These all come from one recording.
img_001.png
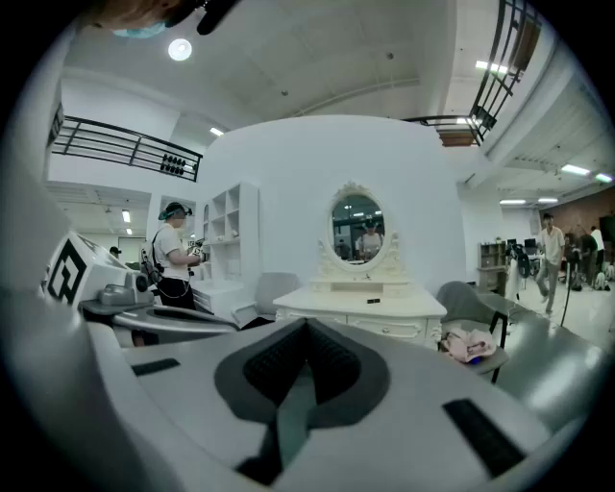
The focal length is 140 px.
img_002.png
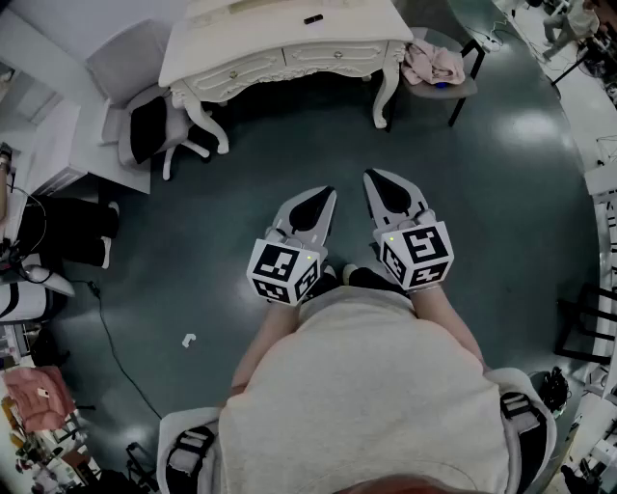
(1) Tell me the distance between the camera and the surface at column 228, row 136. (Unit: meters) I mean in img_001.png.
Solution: 2.17m
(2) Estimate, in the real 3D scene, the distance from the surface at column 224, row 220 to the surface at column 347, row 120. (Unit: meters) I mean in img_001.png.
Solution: 1.78m
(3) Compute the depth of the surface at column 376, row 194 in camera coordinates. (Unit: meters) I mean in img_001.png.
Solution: 1.04m
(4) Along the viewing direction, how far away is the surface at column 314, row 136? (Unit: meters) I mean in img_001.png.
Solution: 1.31m
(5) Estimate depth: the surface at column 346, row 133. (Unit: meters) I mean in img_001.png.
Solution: 1.15m
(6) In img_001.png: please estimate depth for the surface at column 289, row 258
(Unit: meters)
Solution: 1.42m
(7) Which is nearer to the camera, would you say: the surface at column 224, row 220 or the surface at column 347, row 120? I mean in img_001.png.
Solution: the surface at column 347, row 120
